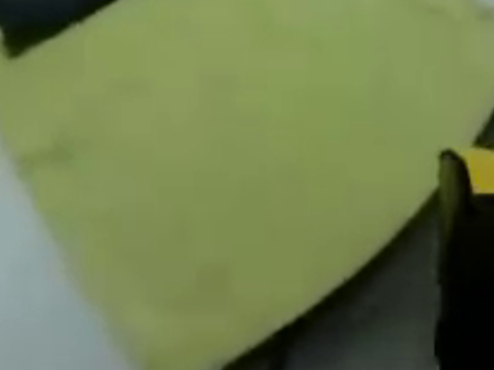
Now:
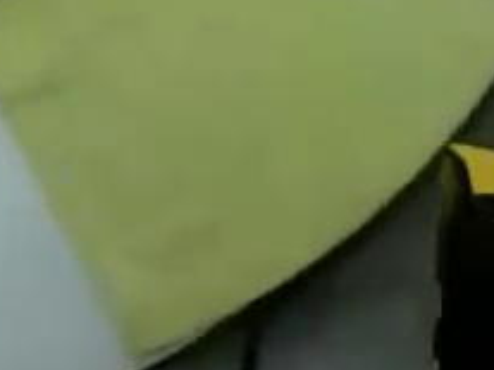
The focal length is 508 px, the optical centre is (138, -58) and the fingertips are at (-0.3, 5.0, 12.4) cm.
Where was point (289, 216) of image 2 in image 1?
[297, 257]
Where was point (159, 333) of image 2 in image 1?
out of view
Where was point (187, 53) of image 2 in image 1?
[192, 109]
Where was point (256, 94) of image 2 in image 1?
[259, 144]
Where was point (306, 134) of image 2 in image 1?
[309, 180]
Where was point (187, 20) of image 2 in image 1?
[191, 76]
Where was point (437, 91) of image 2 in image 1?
[436, 128]
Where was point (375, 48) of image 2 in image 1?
[375, 91]
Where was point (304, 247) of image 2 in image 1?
[310, 287]
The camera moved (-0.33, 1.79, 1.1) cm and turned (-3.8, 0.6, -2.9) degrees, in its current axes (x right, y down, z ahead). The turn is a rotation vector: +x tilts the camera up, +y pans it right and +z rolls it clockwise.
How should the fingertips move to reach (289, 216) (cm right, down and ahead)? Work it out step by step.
Same point in image 1: (297, 257)
Lens distortion: too large to triangulate
Estimated depth ≈ 22.4 cm
Right of the camera ≈ 7.8 cm
Down from the camera ≈ 14.0 cm
From the fingertips = (right, down, depth) − fingertips = (7.8, 14.0, 22.4) − (-0.3, 5.0, 12.4) = (8.1, 9.0, 10.0) cm
If I closed now, would that point be between the fingertips? no
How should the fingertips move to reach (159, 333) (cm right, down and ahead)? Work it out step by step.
Same point in image 1: out of view, so can't triangulate
Estimated depth ≈ 18.2 cm
Right of the camera ≈ 1.0 cm
Down from the camera ≈ 18.0 cm
From the fingertips = (right, down, depth) − fingertips = (1.0, 18.0, 18.2) − (-0.3, 5.0, 12.4) = (1.3, 13.0, 5.8) cm
If I closed now, would that point be between the fingertips? no
